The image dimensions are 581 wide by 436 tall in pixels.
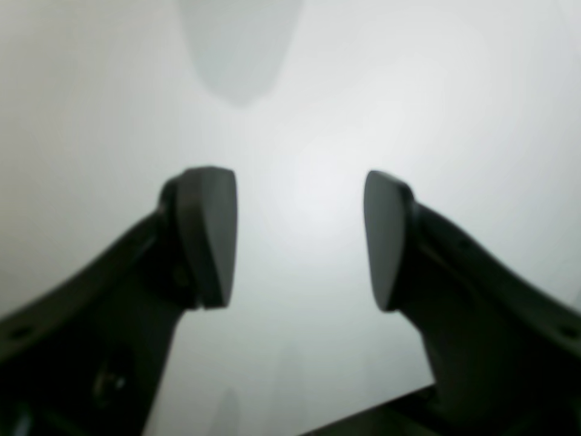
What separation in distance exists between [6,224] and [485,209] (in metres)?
0.382

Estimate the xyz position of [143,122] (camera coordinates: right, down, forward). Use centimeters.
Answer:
(-10.6, -6.9, 24.1)

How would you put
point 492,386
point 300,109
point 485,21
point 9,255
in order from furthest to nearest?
point 485,21, point 300,109, point 9,255, point 492,386

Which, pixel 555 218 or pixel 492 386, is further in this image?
pixel 555 218

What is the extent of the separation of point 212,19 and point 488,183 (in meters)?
0.300

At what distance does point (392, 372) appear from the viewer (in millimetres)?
258

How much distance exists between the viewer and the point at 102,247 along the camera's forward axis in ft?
0.708

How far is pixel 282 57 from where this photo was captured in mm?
288

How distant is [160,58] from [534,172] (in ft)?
1.264

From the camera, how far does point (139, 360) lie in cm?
7.5

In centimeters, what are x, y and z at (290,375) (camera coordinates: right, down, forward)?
(0.0, 11.1, 23.5)

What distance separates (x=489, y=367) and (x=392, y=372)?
8.78 inches

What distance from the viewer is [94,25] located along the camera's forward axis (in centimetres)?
24.5

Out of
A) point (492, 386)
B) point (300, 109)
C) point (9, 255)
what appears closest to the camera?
point (492, 386)

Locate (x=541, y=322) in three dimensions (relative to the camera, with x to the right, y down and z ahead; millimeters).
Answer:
(41, 17, 53)

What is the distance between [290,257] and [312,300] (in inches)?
1.44

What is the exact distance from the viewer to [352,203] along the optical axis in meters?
0.279

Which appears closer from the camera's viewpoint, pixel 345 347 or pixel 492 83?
pixel 345 347

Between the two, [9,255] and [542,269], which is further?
[542,269]

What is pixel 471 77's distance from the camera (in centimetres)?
35.5

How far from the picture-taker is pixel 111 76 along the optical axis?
0.790ft

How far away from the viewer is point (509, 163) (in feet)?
1.133

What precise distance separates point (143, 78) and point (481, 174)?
0.319 meters
